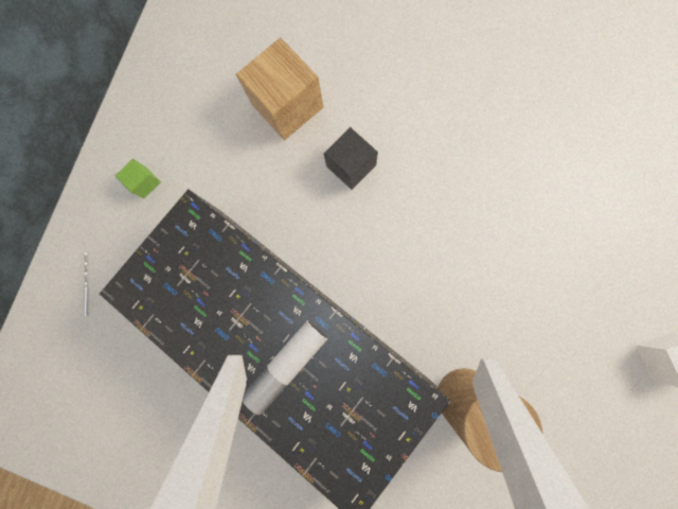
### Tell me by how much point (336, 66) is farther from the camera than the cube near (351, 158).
4.7 centimetres

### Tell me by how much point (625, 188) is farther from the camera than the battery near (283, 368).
8.8 centimetres

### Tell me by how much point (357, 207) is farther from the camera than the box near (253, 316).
7.5 centimetres

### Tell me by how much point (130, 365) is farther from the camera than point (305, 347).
8.9 centimetres

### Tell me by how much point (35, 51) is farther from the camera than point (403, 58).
18.3 centimetres

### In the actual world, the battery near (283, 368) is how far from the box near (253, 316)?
4.5 centimetres

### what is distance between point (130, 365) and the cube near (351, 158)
26.5 centimetres

